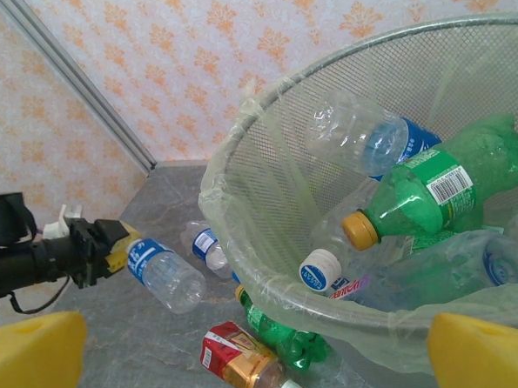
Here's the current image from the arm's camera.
Q1. Which thirds line could the bin at (454, 72) reach without crossing the centre of the frame: right or left?
A1. right

Q2. Would denying that the green bottle at (299, 349) is to the left of the small bottle at (177, 284) be a mistake?
A2. no

Q3. Looking from the camera, where would a wedge on the small bottle at (177, 284) stop it from drifting sideways into the green bottle at (299, 349), left or right?
A3. right

Q4. If an object sitting exactly at the photo's centre swapped places with the bin at (454, 72), which way would that object move, right or left?
A4. right

Q5. If your eyes travel down the frame, which of the green bottle at (299, 349) or the small bottle at (177, 284) is the final one they meet?
A5. the green bottle

